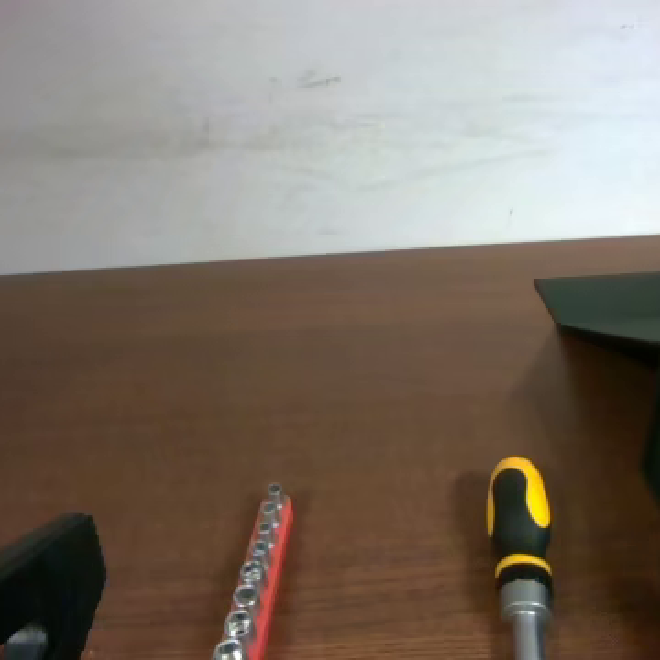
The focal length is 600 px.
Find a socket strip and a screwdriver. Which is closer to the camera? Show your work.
Socket strip: at (252, 604), depth ≈ 25.3 cm
Screwdriver: at (517, 495), depth ≈ 28.8 cm
Compare the depths: 25.3 < 28.8
Answer: socket strip
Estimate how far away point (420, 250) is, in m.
0.623
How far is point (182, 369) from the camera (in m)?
0.448
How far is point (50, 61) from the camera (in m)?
0.516
